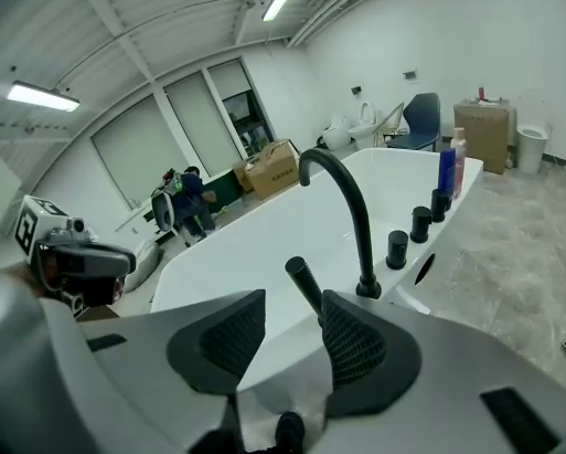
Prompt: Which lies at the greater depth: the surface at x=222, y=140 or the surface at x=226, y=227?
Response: the surface at x=222, y=140

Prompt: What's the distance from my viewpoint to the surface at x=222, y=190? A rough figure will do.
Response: around 291 centimetres

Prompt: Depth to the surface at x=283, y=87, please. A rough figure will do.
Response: around 286 centimetres

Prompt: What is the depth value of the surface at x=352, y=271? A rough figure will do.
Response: around 86 centimetres

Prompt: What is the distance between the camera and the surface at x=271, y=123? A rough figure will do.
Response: around 314 centimetres

